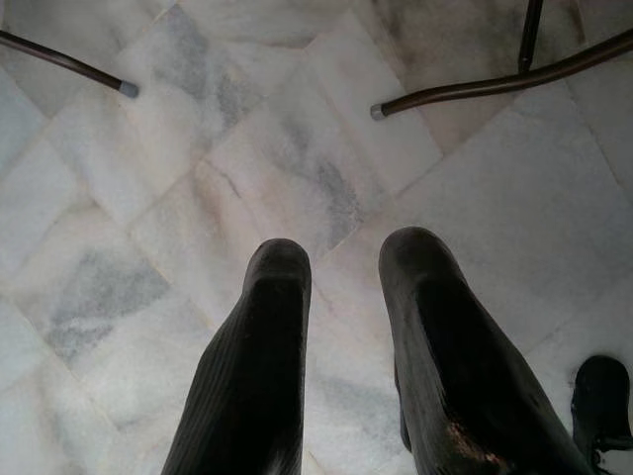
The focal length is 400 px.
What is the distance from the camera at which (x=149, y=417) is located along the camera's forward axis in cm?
65.8

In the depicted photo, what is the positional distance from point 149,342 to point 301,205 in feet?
1.12

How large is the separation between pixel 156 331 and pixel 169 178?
258mm

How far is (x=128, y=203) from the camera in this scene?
2.282ft

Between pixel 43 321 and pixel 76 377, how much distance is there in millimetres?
117

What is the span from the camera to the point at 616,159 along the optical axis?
1.900 ft

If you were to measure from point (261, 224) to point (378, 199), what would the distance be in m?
0.19

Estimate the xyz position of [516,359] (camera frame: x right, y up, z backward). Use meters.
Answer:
(0.034, -0.021, -0.068)

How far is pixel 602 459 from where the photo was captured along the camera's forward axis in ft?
1.70

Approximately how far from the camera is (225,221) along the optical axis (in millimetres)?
669

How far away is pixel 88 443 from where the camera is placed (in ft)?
2.20

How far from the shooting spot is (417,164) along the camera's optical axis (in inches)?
24.83

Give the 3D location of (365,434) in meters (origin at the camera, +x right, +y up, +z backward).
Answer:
(0.068, -0.303, -0.603)

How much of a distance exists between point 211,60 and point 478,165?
0.48 m

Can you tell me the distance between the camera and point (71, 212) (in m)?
0.71

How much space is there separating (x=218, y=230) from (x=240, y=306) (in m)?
0.61

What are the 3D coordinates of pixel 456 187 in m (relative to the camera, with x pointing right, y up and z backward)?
(0.209, 0.072, -0.617)

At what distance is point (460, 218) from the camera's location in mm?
613
